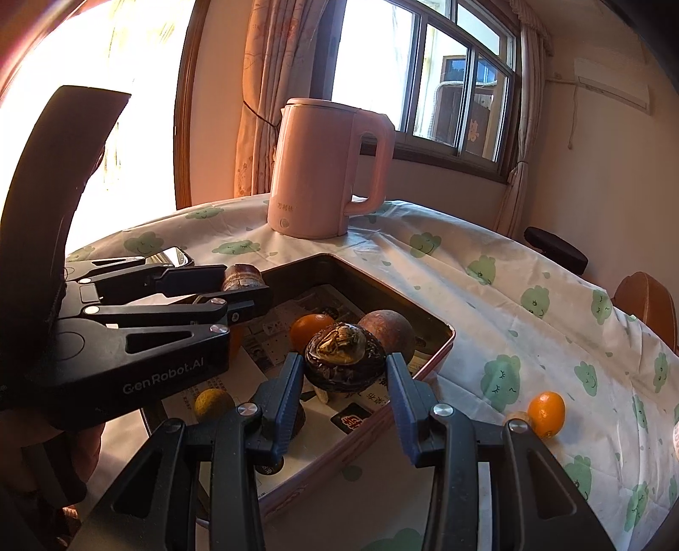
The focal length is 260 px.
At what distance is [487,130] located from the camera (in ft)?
5.100

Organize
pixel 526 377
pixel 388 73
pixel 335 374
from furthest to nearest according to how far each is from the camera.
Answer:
pixel 388 73 → pixel 526 377 → pixel 335 374

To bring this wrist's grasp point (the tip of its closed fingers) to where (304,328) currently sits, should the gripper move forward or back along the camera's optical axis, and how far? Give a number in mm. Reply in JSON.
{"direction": "forward", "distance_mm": 55}

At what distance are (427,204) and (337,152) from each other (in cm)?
132.9

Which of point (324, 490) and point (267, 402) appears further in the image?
point (324, 490)

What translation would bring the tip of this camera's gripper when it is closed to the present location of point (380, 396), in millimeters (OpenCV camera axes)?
(26, 38, 44)

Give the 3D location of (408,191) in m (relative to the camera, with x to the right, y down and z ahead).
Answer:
(0.372, -0.569, 1.370)

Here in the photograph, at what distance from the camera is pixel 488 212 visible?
1.850 metres

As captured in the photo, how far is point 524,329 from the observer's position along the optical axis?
0.254m

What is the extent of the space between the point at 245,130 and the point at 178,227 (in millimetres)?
663

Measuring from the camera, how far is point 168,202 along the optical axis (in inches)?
33.55

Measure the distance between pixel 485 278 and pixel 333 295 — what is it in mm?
223

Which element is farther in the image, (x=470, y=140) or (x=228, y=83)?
(x=470, y=140)

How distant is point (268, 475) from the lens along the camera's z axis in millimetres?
116

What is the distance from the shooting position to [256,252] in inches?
13.13

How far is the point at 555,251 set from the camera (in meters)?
1.381

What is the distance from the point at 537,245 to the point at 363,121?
185.5 centimetres

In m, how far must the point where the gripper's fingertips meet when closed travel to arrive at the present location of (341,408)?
0.053

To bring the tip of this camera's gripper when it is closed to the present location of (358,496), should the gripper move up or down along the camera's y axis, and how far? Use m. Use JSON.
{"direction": "down", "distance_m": 0.079}

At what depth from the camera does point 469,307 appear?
0.269 m

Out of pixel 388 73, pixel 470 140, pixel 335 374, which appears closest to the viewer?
pixel 335 374

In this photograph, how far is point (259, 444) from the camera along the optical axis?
65 mm

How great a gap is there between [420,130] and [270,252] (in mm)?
1450

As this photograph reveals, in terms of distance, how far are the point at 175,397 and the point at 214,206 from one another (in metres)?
0.354

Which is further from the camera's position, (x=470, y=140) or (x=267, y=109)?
(x=470, y=140)

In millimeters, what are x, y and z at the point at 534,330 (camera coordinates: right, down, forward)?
(237, 48, 254)

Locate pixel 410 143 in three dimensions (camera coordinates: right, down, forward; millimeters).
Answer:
(383, -834, 1261)
